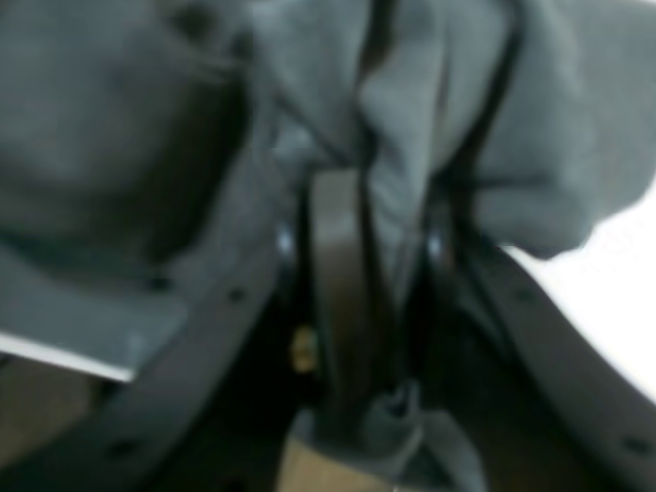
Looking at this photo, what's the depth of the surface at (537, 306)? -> 8.0 cm
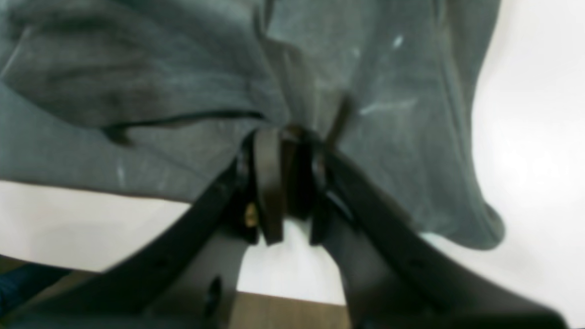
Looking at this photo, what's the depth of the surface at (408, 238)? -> 6.4 cm
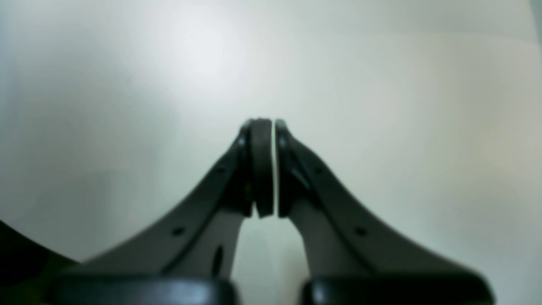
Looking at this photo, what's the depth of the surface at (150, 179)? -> 18.4 cm
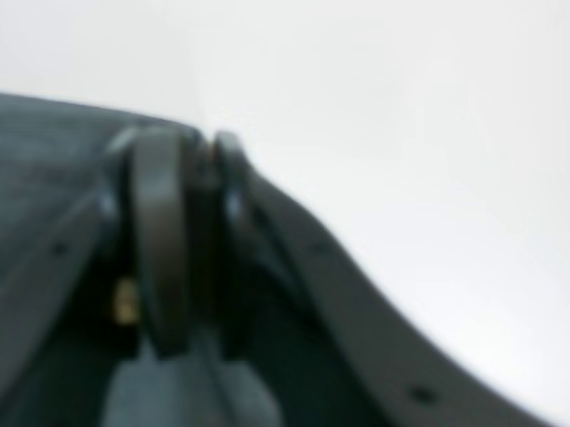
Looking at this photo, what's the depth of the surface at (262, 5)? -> 10.2 cm
